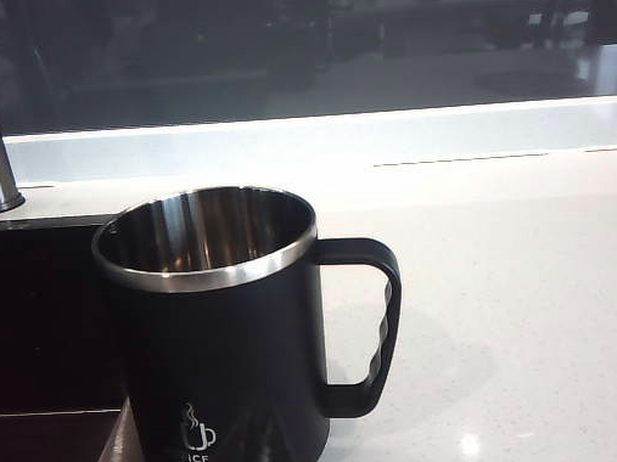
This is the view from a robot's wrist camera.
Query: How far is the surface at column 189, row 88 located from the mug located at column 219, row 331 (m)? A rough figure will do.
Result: approx 0.46 meters
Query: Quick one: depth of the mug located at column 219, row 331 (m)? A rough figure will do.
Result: Its depth is about 0.19 meters.
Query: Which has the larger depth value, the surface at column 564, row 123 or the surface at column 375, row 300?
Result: The surface at column 564, row 123, it's more distant.
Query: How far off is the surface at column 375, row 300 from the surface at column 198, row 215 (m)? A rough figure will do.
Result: roughly 0.15 meters
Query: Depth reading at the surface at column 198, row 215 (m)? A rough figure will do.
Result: 0.25 meters.
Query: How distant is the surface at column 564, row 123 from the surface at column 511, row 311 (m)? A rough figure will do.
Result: About 0.33 meters apart.
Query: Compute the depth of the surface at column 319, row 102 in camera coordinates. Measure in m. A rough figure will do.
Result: I'd say 0.60 meters.
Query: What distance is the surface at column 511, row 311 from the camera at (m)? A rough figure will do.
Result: The camera is 0.34 meters from the surface at column 511, row 311.
